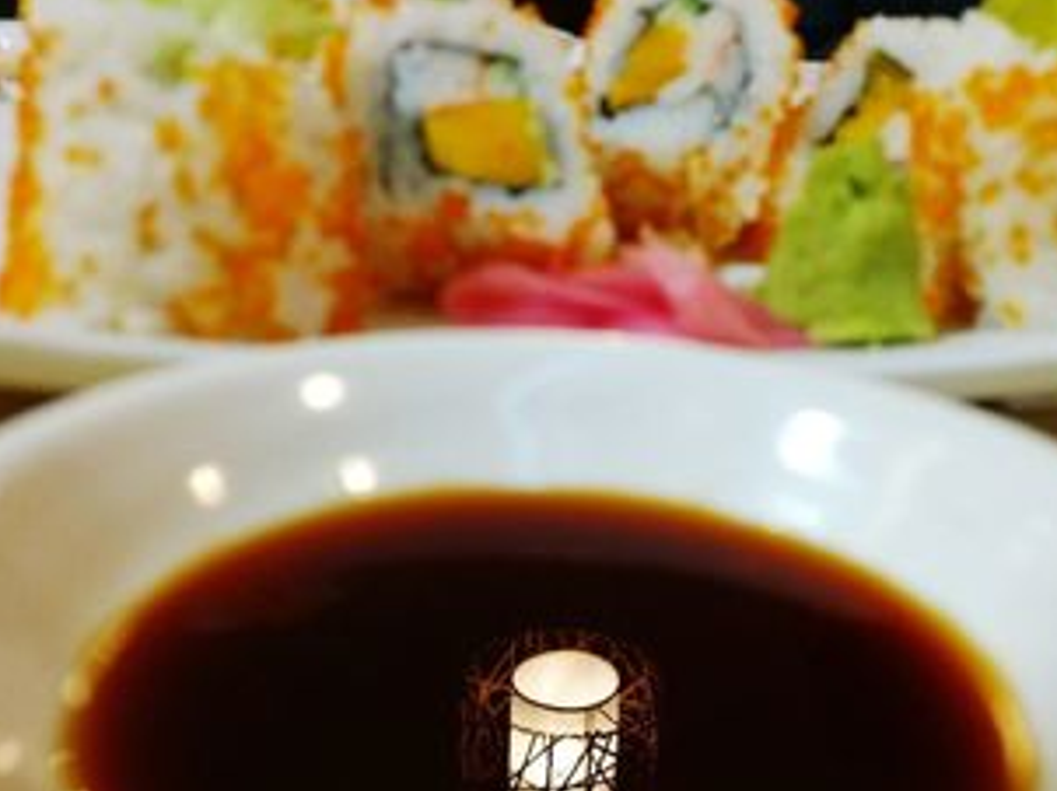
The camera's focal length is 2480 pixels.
Between the green wasabi paste located at (848, 253) and point (803, 593), which is further from where the shot was taken?
Answer:
green wasabi paste located at (848, 253)
Between point (621, 61) and point (117, 148), which is further from where the shot was taken?
Answer:
point (621, 61)
Please report the distance between the lens and point (1006, 281). Report lengths in centimetres.
Answer:
30.9
